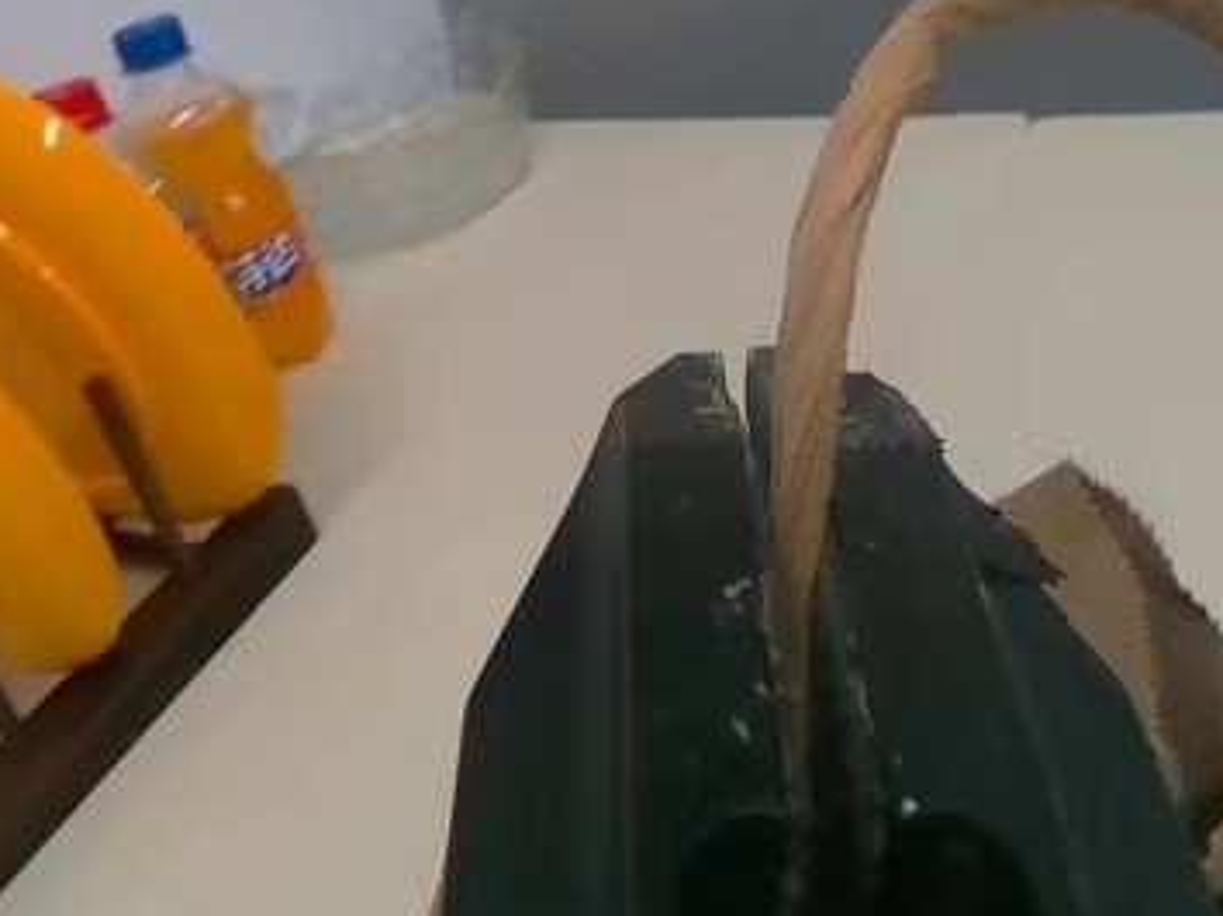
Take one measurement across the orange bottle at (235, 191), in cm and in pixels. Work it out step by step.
Physical size ≈ 14.8 cm
Edge pixels: (122, 32), (330, 325)
Size in pixels = √((330 − 122)² + (325 − 32)²) = 359 px
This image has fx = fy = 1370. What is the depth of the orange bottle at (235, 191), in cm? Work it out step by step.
Depth = focal length × physical size / size in pixels = 1370 × 14.8 / 359 = 56.5 cm
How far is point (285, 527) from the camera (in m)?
0.451
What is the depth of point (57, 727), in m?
0.383
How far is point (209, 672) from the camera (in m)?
0.417
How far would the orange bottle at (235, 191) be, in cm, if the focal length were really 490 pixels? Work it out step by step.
Depth = focal length × physical size / size in pixels = 490 × 14.8 / 359 = 20.2 cm
